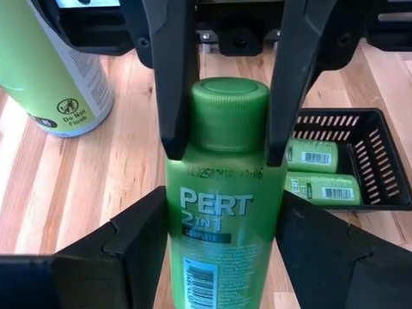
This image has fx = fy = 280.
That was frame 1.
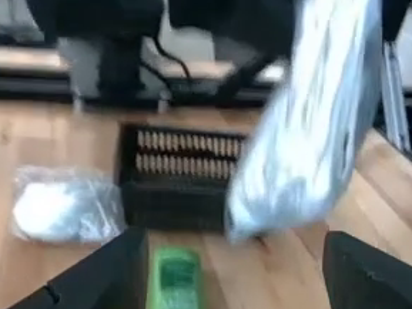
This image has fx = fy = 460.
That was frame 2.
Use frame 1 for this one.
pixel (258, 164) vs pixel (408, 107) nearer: pixel (258, 164)
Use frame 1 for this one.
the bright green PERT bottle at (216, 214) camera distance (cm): 8.4
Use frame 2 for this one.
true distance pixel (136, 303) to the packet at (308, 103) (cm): 7.5
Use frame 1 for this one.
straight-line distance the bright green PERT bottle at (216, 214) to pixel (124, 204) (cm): 25.0
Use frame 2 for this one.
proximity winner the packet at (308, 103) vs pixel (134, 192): packet at (308, 103)
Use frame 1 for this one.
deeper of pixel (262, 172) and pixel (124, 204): pixel (124, 204)
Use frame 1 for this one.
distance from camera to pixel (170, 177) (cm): 8.9
